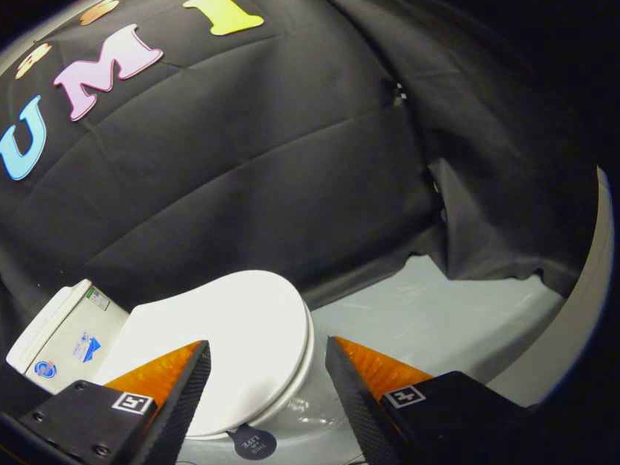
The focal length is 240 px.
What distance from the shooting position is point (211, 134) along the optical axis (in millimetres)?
546

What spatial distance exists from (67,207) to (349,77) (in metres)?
0.988

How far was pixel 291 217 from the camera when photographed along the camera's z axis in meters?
0.697

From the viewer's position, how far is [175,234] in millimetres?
625

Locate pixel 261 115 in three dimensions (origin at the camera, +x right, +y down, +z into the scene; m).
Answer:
(-0.113, -0.355, 0.557)

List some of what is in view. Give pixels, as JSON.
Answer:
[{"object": "white tank", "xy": [66, 337]}, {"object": "dark round tag", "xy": [254, 441]}, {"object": "bowl", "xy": [298, 412]}]

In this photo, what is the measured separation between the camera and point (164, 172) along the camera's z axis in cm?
55.1

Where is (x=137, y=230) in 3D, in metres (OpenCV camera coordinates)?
(-0.507, -0.014, 0.587)

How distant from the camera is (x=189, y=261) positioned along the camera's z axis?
670mm

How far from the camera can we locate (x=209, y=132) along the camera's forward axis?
1.778 feet

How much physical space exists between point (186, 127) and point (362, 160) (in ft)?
1.638

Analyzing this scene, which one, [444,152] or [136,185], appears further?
[444,152]

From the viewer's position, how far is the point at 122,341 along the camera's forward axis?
0.336 m

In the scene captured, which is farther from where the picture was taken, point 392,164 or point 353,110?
point 392,164

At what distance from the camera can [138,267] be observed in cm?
63.2

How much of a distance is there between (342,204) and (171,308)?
0.557 metres

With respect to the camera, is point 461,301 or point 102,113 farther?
point 461,301

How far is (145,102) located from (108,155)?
0.208 metres
